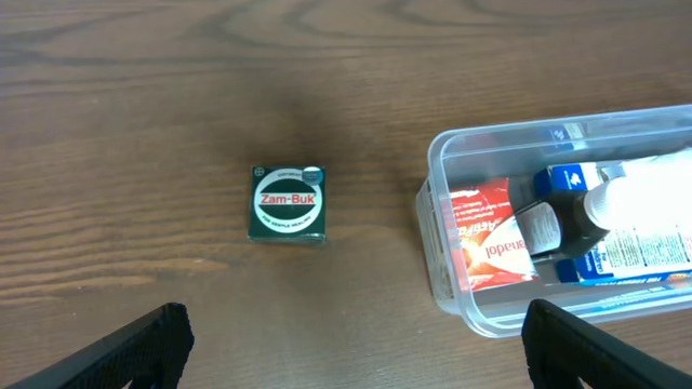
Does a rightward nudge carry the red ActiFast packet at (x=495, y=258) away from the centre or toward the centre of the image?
Away from the centre
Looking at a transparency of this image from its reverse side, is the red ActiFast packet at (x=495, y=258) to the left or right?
Left
